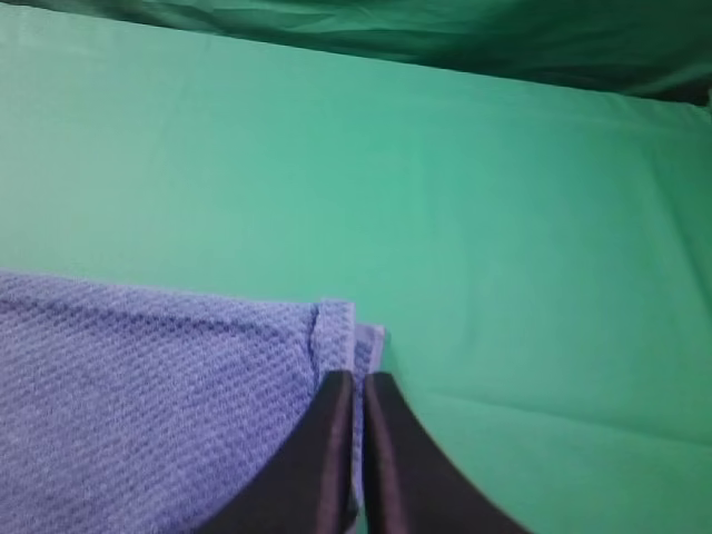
Question: How far away does the spot at (494, 97) sit from the point where this was shot? No need to be exact. Reply in plain English.
Answer: Its depth is about 25 inches.

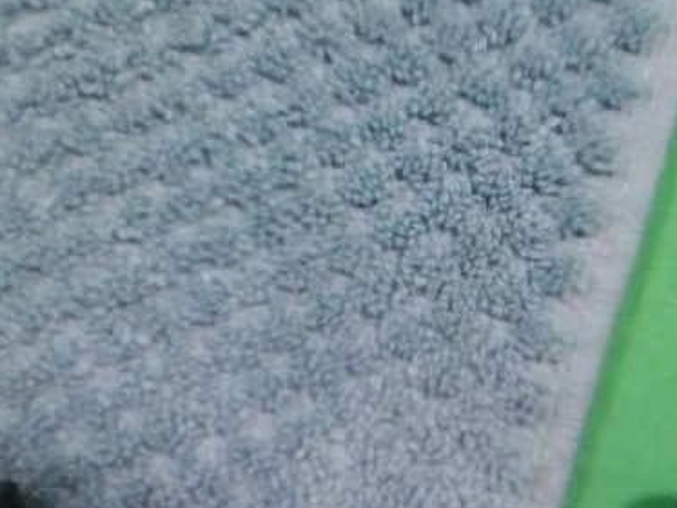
Question: How far away does the spot at (0, 106) sit from the point where this was shot? No need to be exact. Reply in plain English.
Answer: Its depth is about 5 inches.

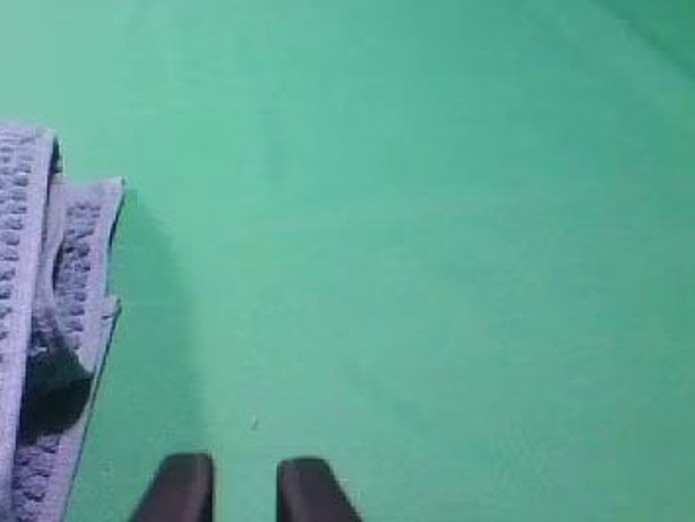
Question: How far away does the spot at (209, 55) sit from the point where this was shot? No need to be exact. Reply in plain English.
Answer: Its depth is about 22 inches.

